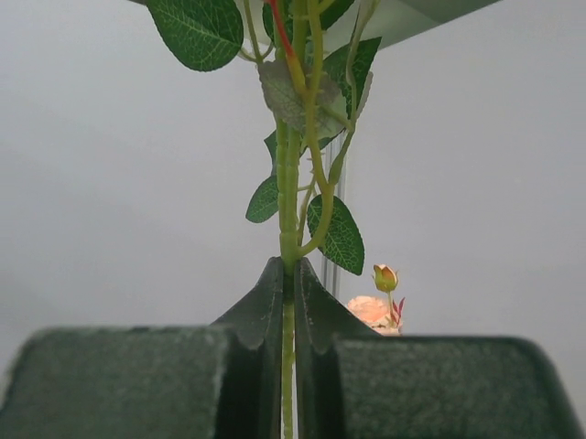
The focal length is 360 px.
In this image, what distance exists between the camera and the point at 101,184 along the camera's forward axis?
513 mm

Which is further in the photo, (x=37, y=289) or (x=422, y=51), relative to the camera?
(x=422, y=51)

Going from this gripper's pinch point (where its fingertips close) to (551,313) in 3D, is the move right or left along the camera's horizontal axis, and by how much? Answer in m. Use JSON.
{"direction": "right", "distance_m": 0.332}

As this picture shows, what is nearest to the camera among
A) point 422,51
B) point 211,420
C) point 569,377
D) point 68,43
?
point 211,420

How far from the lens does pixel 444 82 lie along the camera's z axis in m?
0.58

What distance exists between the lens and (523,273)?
0.47m

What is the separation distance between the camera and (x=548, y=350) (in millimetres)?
445

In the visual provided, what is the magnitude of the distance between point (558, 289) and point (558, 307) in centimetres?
2.3

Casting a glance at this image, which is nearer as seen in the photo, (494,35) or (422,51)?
(494,35)

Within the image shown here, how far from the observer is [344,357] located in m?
0.03

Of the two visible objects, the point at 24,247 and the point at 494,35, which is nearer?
the point at 24,247

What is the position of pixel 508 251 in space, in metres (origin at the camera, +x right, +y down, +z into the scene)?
(0.303, 0.038, 0.492)

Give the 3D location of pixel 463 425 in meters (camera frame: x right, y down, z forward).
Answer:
(0.014, 0.016, 0.028)

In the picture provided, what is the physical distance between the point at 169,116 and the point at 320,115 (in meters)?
0.51

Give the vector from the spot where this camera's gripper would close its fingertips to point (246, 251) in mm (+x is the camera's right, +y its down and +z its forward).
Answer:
(-78, 30, 486)

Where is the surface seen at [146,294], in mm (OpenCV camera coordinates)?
(-223, 106, 548)

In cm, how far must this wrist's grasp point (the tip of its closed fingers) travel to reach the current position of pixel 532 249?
45.5

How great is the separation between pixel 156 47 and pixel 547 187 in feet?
1.99

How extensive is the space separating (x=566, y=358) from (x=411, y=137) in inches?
15.32

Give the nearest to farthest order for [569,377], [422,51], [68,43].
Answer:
[569,377], [68,43], [422,51]

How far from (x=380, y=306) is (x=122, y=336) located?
15.76 inches

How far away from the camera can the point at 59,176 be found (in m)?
0.48

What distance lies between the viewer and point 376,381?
3.0cm

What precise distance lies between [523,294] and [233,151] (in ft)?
1.62

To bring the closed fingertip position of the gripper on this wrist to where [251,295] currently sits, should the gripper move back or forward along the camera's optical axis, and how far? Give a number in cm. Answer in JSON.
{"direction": "back", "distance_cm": 4.7}

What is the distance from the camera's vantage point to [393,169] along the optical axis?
25.35 inches

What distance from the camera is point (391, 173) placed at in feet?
2.12
